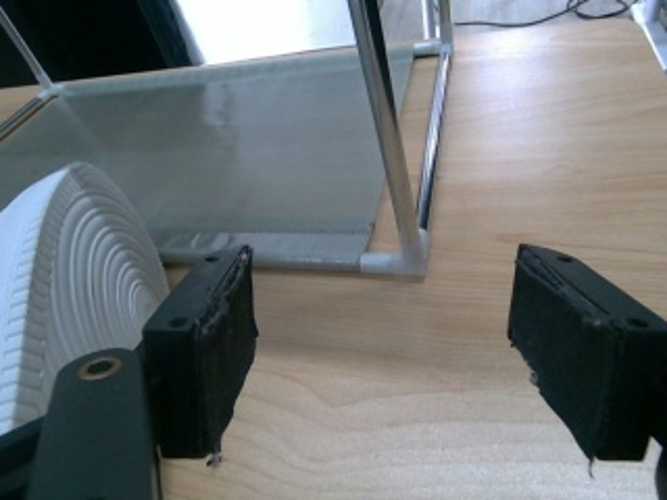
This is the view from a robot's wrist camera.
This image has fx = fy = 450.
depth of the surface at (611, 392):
7 cm
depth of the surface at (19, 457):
6 cm
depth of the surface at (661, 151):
27 cm
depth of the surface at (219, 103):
43 cm
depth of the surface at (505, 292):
23 cm
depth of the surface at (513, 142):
31 cm
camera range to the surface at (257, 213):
31 cm
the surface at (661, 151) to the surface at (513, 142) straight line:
9 cm
